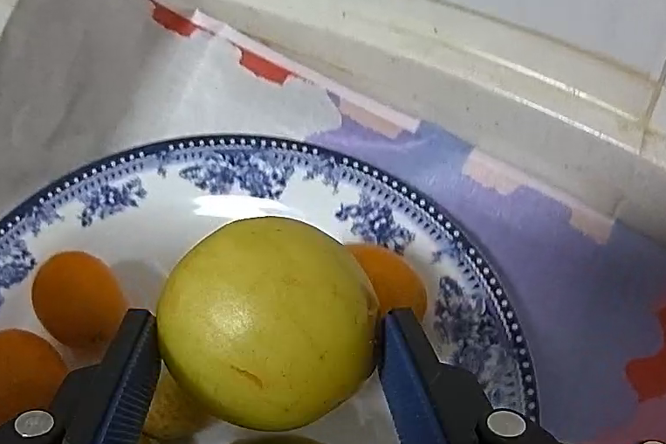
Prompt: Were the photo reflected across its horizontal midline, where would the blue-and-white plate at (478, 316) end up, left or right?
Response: Right

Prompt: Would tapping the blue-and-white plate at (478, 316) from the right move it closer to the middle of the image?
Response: Yes

